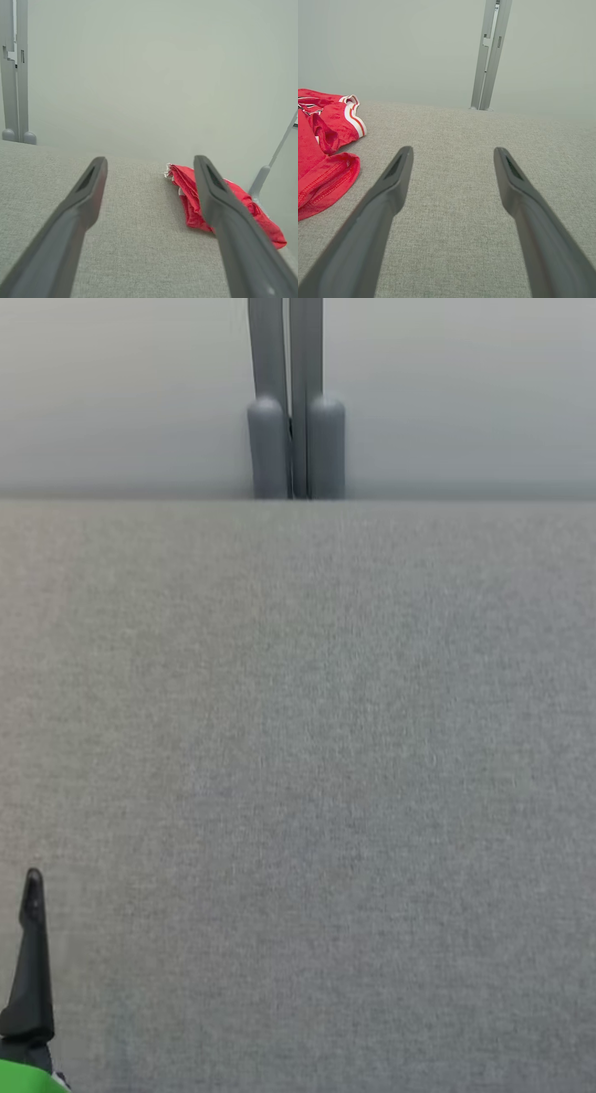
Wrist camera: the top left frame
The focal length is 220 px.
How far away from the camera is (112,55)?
660 millimetres

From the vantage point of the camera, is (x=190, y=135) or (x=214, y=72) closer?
(x=214, y=72)

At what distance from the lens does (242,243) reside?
0.066 meters

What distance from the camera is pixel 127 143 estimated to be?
2.639 feet

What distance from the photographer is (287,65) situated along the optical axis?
75.4 cm

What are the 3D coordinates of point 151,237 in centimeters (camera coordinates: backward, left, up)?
(-28.1, -0.3, -11.3)

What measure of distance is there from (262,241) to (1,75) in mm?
796

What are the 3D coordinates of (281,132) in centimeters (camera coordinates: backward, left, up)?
(-87.9, -52.9, 6.8)

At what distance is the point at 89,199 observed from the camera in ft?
0.268

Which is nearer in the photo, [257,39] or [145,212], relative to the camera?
[145,212]

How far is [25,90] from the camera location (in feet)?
2.201

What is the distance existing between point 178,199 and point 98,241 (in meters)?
0.162

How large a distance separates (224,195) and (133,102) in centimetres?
68.2

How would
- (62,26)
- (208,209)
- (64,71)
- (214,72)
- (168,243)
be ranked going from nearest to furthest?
(208,209), (168,243), (62,26), (64,71), (214,72)

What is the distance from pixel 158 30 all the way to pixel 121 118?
30.0cm

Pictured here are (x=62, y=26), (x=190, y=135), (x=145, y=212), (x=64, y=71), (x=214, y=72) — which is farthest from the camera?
(x=190, y=135)

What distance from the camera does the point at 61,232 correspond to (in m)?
0.067

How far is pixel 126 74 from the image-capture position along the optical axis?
0.691 m

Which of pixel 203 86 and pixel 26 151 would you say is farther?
pixel 203 86

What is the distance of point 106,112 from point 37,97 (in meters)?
0.224

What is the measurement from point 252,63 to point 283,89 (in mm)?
173

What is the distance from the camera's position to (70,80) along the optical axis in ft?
2.211

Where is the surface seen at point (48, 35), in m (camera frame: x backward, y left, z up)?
(-0.611, 0.293, 0.329)
